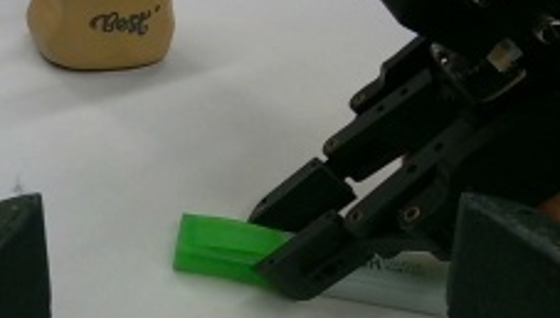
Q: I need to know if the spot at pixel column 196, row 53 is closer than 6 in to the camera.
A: No.
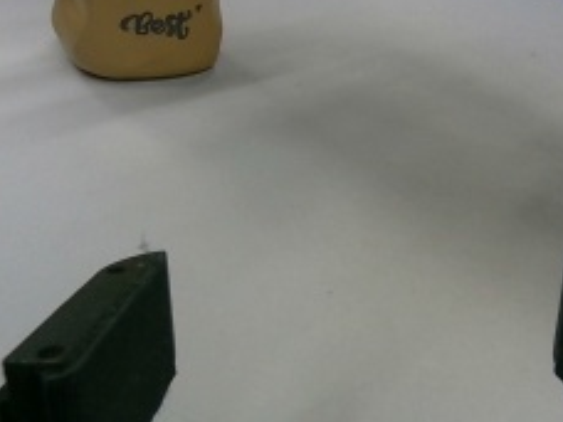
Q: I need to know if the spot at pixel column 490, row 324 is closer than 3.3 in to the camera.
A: No.
